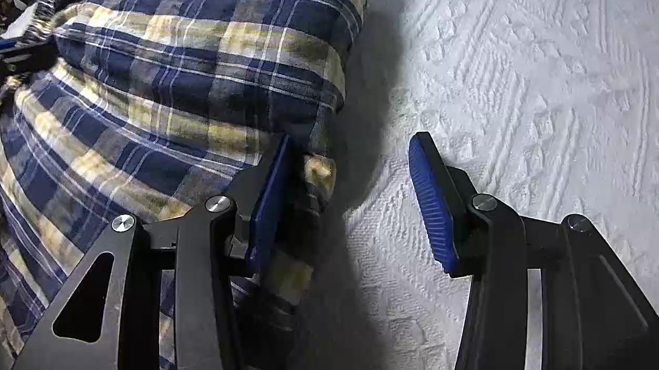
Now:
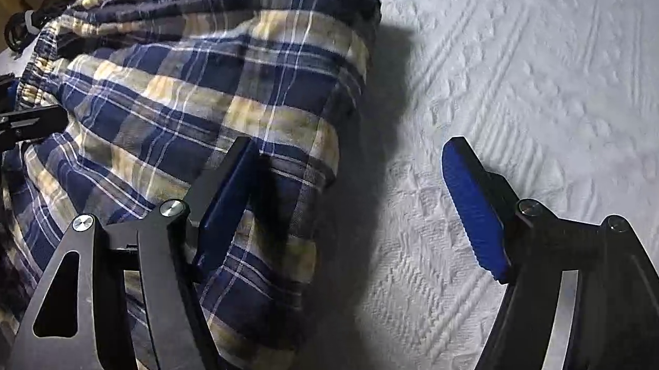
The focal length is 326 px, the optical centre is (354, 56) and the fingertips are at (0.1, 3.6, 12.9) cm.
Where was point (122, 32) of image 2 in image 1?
out of view
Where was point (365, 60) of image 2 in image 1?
[362, 4]
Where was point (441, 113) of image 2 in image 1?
[433, 51]
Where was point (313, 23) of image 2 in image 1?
out of view
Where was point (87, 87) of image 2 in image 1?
[85, 36]
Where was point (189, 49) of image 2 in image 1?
out of view
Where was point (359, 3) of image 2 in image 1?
out of view
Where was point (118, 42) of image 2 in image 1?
out of view
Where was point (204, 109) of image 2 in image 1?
[201, 39]
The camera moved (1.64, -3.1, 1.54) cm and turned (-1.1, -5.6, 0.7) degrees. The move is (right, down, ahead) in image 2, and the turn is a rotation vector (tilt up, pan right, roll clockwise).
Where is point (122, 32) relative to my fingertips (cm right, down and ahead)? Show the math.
Same point in image 1: out of view, so can't triangulate
Estimated depth ≈ 15.5 cm
Right of the camera ≈ -13.6 cm
Down from the camera ≈ -1.4 cm
From the fingertips = (right, down, depth) − fingertips = (-13.6, -1.4, 15.5) − (0.1, 3.6, 12.9) = (-13.7, -5.0, 2.6) cm
Between the fingers? no
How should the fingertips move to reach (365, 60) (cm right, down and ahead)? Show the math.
Same point in image 1: (362, 4)
Lens distortion: small
Without the rotation = (362, 4) rotated by (1.1, 5.6, -0.7) degrees = (393, -3)
Shift in y = -3 − 60 = -63 px
Pixels from centre = -3 − 56 = -59 px
Depth = (focal length × move down − pixels from centre × move ahead) / shift = (326 × (-3.1) − (-59) × 1.54) / (-63) = (-1010.6 − (-90.86)) / (-63) = -919.74 / (-63) = 14.6 cm
Right of the camera = (x − centre x) × depth / focal length = (365 − 354) × 14.6 / 326 = 0.5 cm
Down from the camera = (y − centre y) × depth / focal length = (60 − 56) × 14.6 / 326 = 0.2 cm
From the fingertips = (right, down, depth) − fingertips = (0.5, 0.2, 14.6) − (0.1, 3.6, 12.9) = (0.4, -3.4, 1.7) cm
Between the fingers? no
